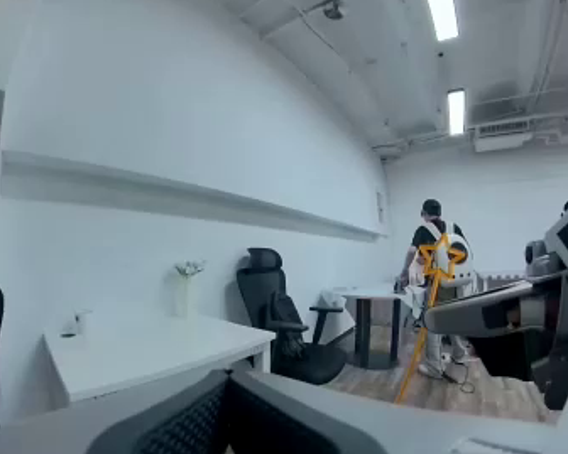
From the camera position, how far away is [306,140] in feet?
8.24

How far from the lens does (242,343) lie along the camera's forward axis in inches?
35.14

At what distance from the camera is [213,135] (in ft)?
4.76

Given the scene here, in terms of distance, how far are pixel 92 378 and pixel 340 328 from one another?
2967 mm

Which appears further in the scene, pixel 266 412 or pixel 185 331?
pixel 185 331

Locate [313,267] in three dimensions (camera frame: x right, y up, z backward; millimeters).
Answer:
(305, -408, -2599)

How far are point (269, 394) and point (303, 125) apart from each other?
2.65 meters

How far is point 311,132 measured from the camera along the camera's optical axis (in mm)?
2653

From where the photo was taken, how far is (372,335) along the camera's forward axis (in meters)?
3.27

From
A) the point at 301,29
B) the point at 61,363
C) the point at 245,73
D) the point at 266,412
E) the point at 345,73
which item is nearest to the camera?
the point at 266,412

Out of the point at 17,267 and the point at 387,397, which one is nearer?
the point at 17,267

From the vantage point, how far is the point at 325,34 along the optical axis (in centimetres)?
245.4

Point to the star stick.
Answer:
(438,267)

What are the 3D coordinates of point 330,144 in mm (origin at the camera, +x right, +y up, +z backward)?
(571, 987, -3056)

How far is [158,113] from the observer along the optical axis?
1.13 metres

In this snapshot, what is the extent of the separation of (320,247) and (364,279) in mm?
1572

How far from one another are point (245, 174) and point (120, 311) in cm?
111.6

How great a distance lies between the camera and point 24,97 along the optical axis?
601mm
